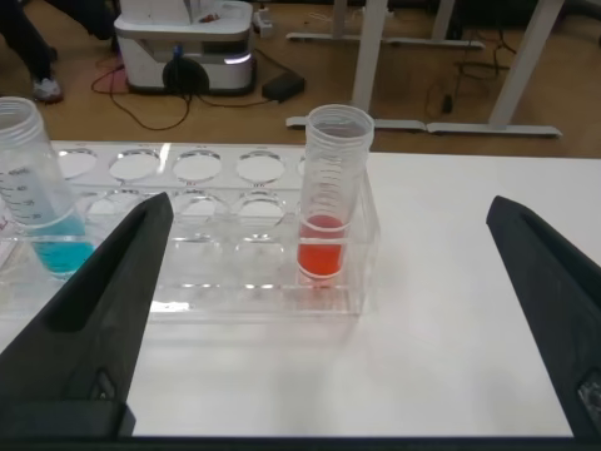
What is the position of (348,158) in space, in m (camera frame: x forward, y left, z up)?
(0.179, -0.021, 0.030)

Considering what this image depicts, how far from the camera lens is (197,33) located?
1.65 metres

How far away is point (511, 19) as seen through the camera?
2.69 m

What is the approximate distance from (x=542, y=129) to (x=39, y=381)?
2.04 m

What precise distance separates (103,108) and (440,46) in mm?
1902

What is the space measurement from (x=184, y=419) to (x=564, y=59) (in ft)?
9.55

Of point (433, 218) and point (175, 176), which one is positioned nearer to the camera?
point (175, 176)

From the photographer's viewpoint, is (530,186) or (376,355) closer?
(376,355)

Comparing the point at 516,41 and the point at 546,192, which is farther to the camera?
the point at 516,41

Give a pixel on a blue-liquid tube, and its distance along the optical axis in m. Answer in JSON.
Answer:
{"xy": [30, 188], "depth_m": 0.188}

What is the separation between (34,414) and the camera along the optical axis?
0.07m

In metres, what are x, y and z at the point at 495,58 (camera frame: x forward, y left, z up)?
(2.285, -1.107, 0.951)

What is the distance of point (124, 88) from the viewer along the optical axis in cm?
186.8

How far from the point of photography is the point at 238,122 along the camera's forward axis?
5.617 feet

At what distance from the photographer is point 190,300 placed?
250mm

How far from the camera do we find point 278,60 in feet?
7.08

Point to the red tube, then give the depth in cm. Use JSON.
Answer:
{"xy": [334, 194], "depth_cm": 19.7}

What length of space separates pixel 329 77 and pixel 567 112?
1.15 m

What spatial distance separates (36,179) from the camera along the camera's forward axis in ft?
0.61
